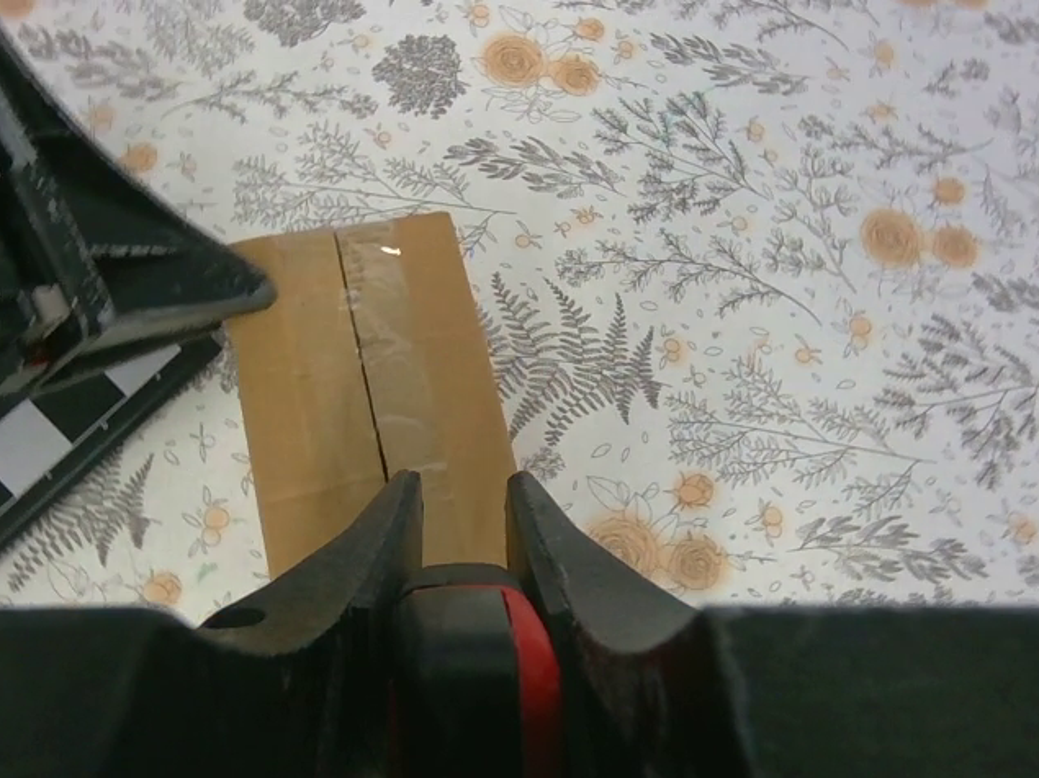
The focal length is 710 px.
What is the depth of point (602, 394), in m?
0.400
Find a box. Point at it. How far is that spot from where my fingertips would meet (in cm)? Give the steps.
Where the fingertips would meet: at (464, 487), depth ≈ 14.9 cm
Box: at (367, 383), depth ≈ 26.5 cm
Ahead = object depth - fingertip depth = 26.5 - 14.9 = 11.6 cm
Right of the fingertips ≈ -3.7 cm
Down from the fingertips ≈ -2.5 cm
Total distance = √(ahead² + right² + down²) = √(11.6² + (-3.7)² + (-2.5)²) = 12.4 cm
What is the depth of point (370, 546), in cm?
10.0
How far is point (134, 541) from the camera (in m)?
0.365
